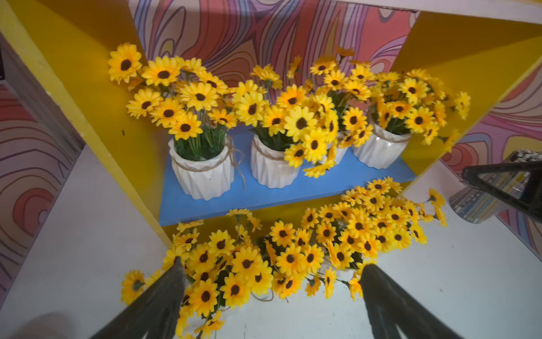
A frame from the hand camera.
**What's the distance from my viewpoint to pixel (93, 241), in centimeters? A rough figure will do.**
About 38 centimeters.

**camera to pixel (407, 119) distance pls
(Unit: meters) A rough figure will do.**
About 0.31 meters.

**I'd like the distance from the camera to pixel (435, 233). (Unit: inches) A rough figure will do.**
About 19 inches.

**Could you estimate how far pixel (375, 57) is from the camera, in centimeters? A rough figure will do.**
About 62 centimeters.

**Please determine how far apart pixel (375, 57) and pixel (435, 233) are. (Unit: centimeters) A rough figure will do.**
About 52 centimeters.

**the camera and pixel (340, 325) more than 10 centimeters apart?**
Yes.

